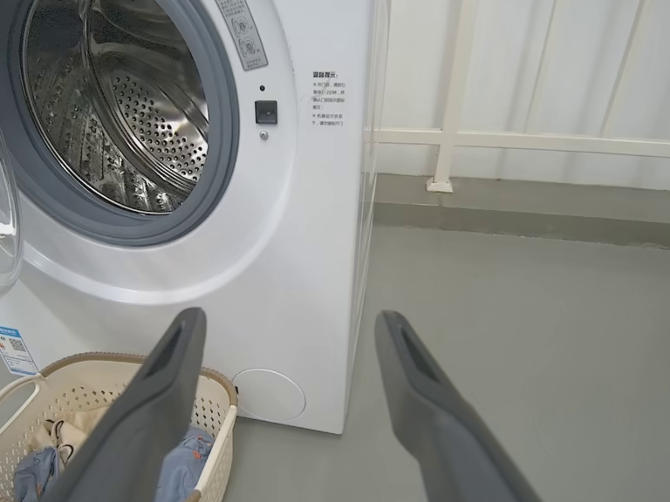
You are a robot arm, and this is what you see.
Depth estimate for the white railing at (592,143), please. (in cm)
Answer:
That's 111.5 cm.
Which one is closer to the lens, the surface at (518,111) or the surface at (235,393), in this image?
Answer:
That's the surface at (235,393).
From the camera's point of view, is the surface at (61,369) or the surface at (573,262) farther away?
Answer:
It's the surface at (573,262).
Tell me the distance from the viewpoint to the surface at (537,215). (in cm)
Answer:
115.3 cm, roughly.
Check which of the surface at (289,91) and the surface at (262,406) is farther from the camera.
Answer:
The surface at (262,406) is more distant.
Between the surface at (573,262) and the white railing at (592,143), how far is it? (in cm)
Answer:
Roughly 29.4 cm in a straight line.
